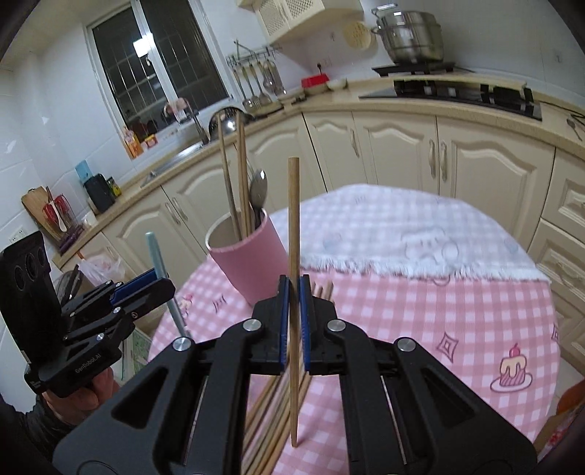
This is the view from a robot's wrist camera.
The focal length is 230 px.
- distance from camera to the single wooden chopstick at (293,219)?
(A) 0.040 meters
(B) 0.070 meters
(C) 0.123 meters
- C
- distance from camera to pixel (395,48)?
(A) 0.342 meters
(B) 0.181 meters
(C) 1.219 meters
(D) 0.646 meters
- D
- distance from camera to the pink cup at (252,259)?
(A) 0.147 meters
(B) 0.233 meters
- B
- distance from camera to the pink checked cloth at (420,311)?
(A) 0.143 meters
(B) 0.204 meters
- B
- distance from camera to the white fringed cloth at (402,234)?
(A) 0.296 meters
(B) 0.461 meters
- A
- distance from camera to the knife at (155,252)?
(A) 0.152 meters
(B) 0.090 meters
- A
